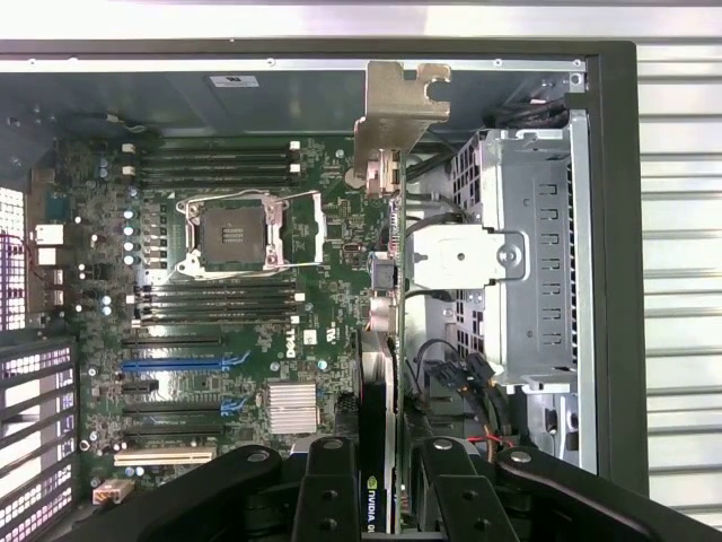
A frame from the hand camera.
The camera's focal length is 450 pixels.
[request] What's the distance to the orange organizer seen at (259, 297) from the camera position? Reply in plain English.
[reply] This photo doesn't show any orange organizer.
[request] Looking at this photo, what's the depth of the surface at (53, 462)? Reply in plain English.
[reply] I'd say 36.5 cm.
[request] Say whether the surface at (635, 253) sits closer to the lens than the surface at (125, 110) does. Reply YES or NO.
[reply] YES
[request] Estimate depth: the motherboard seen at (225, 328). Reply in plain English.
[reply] Its depth is about 40.4 cm.
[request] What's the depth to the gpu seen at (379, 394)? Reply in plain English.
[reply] Roughly 14.1 cm from the viewpoint.
